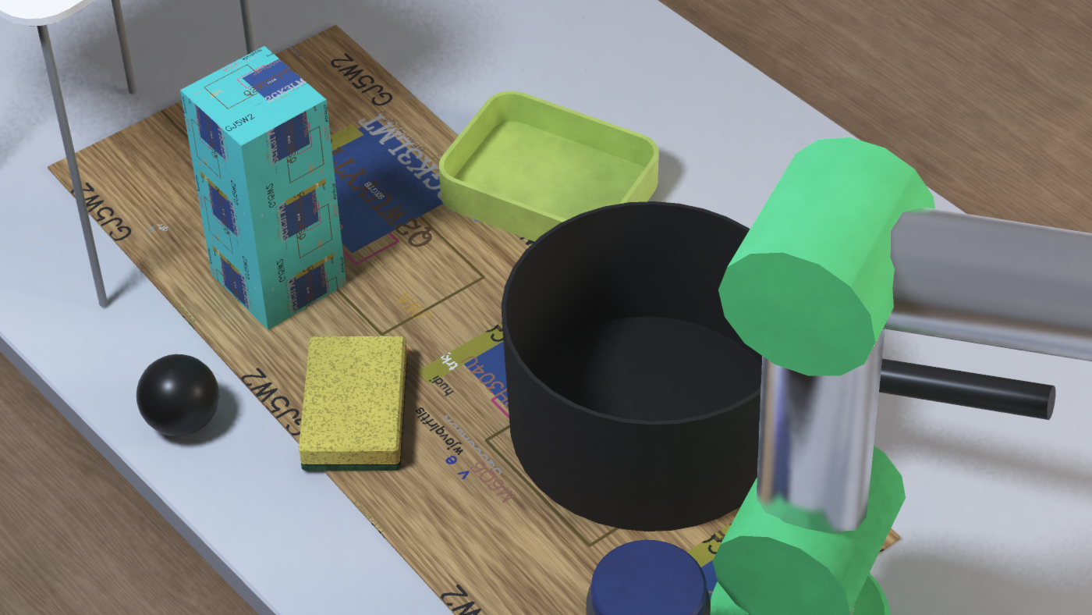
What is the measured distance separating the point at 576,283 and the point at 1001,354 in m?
0.308

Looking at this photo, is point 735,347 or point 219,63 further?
point 219,63

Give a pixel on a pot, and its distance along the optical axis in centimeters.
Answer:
(658,357), 165.5 centimeters

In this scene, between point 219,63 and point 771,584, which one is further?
point 219,63

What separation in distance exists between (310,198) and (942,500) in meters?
0.482

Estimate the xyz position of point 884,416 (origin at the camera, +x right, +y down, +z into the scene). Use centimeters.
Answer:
(23.6, 7.6, 162.5)

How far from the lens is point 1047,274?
1.201 m

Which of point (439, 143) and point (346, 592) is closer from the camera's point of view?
point (346, 592)

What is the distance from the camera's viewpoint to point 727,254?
1.612 metres

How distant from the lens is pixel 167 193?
177.8cm

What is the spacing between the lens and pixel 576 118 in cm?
178.9

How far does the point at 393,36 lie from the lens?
1904 millimetres

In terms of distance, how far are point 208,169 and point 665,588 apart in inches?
18.49

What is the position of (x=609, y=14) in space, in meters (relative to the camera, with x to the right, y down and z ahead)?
(0.052, -0.241, 1.919)

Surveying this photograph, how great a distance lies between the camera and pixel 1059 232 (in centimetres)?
122.1

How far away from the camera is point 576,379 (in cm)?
164.2

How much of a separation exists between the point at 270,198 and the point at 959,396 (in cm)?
48.6

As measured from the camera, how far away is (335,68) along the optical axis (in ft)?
6.148

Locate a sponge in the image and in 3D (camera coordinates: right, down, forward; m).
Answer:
(353, 403), at (-0.132, 0.066, 1.602)
